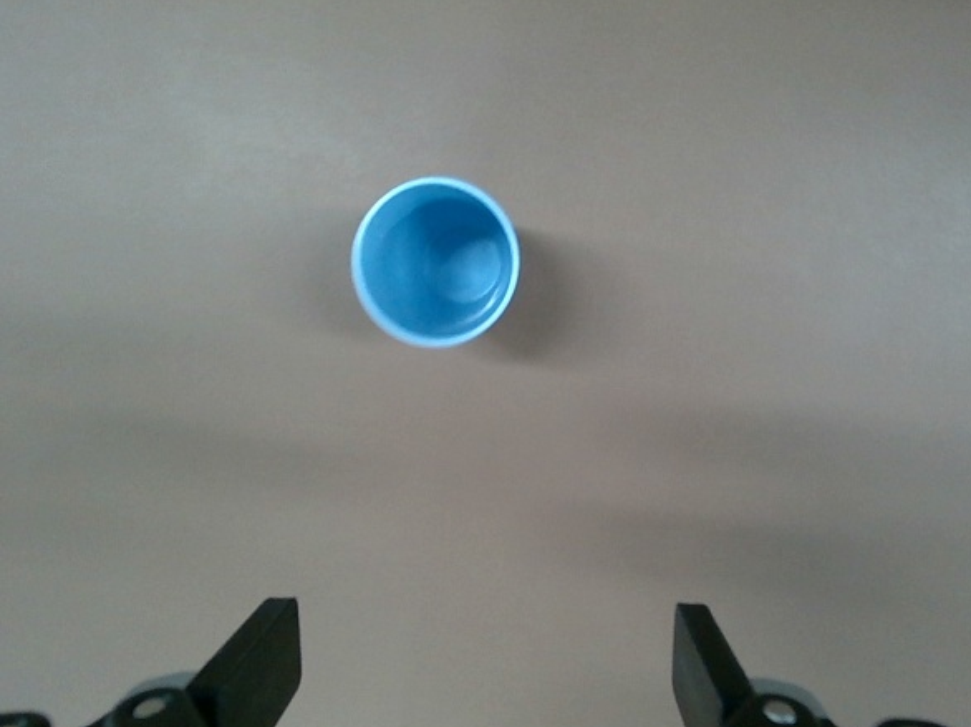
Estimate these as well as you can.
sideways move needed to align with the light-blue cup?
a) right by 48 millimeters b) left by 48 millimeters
b) left by 48 millimeters
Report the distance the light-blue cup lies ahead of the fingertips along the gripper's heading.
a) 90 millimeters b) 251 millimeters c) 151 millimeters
b) 251 millimeters
